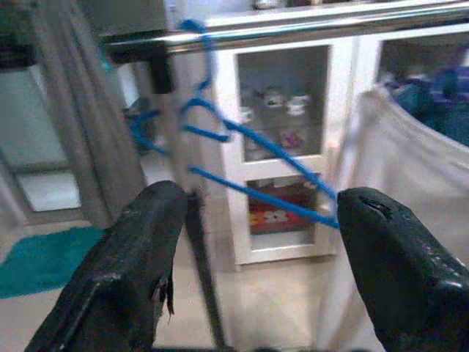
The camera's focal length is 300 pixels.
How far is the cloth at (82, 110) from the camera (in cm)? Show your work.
Real size ≈ 20.1 cm
Endpoints: (53, 120), (113, 100)
Size in pixels = √((113 - 53)² + (120 - 100)²) = 63 px
Depth = focal length · real size / size in pixels = 300 · 20.1 / 63 = 95.7 cm
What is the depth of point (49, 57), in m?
0.870
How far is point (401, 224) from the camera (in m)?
0.071
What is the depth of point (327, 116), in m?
0.800
